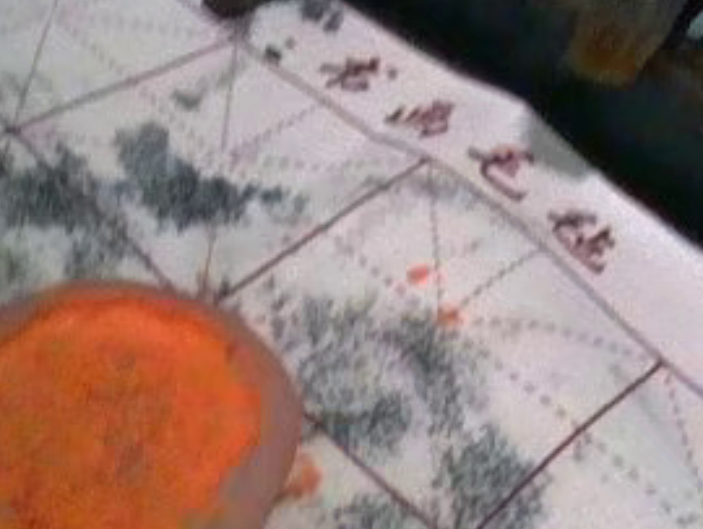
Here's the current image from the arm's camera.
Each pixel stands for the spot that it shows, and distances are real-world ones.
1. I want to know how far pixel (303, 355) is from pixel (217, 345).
3.2 centimetres
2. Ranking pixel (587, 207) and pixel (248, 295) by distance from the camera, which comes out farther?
pixel (587, 207)
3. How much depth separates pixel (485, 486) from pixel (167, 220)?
5.5 centimetres
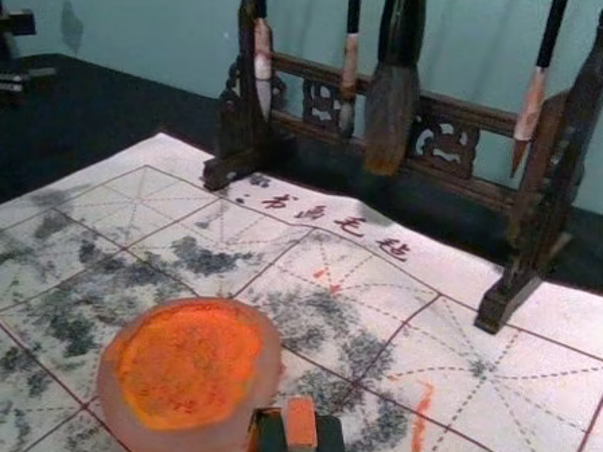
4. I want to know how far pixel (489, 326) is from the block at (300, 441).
19.9 centimetres
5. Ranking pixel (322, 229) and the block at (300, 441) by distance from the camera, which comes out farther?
pixel (322, 229)
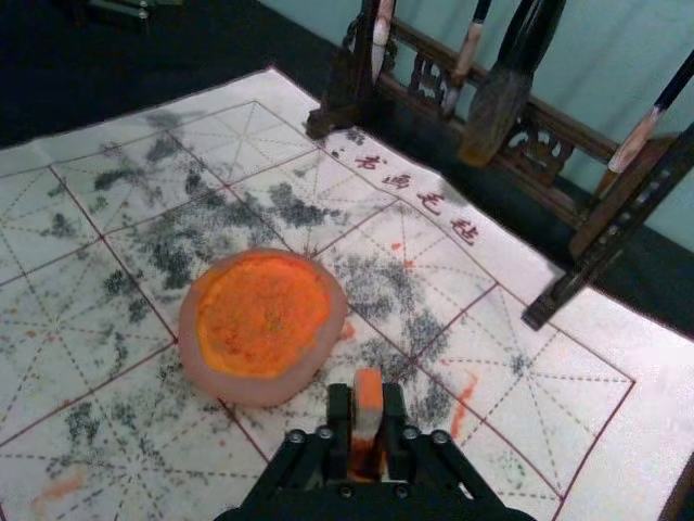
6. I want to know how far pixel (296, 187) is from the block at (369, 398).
24.0 centimetres
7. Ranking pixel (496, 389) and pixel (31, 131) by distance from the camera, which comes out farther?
pixel (31, 131)
